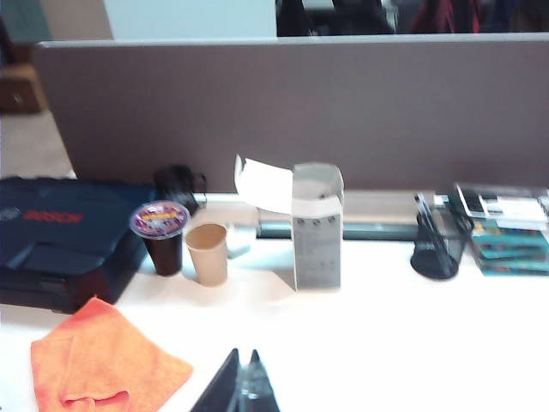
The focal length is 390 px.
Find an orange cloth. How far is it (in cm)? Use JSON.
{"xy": [104, 365], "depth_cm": 55.7}
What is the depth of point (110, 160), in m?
0.866
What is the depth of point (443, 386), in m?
0.520
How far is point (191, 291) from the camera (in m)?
0.679
